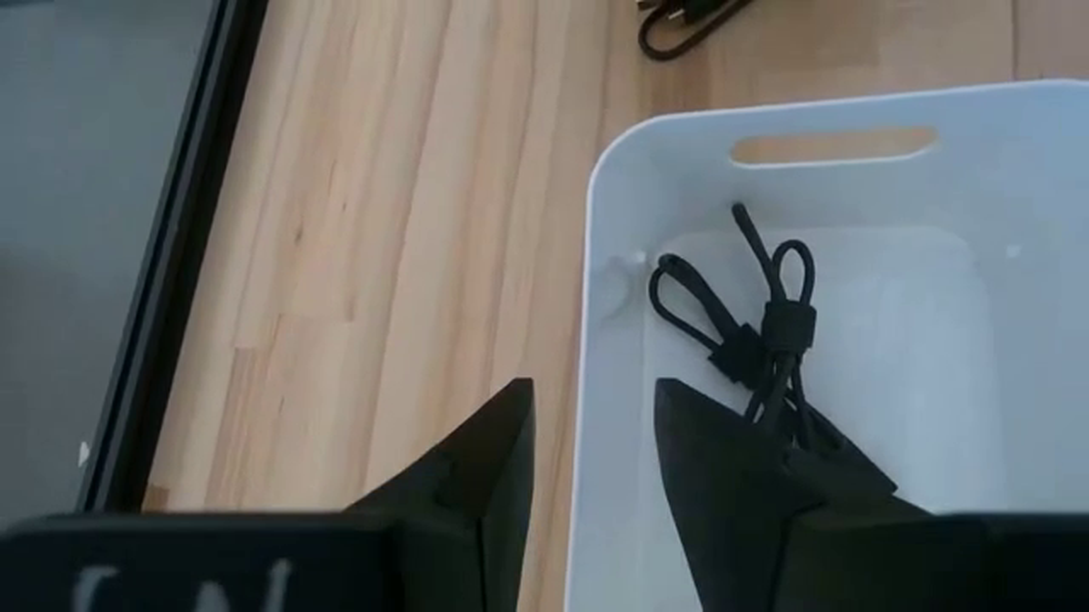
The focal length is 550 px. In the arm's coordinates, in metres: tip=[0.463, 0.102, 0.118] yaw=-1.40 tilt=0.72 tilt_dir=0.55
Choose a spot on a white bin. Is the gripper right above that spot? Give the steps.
White bin: at (943, 228)
Where the gripper would land: (668, 445)
Offset right in the picture ≈ 0.105 m
Offset up in the picture ≈ 0.074 m
Picture right, in the arm's axes = (cos(yaw), sin(yaw)) = (cos(-1.40), sin(-1.40)) = (0.170, -0.985)
Picture up, in the arm's axes = (-sin(yaw), cos(yaw)) = (0.985, 0.170)
Move = offset right × picture right + offset up × picture up = 0.105 × (0.170, -0.985) + 0.074 × (0.985, 0.170) = (0.091, -0.091) m
New position = tip + move = (0.463, 0.102) + (0.091, -0.091) = (0.554, 0.011) m
Length of the move = √(0.091² + (-0.091)²) = 0.129 m
Lined up (within 0.02 m)? 0.129 ≥ 0.02, so no
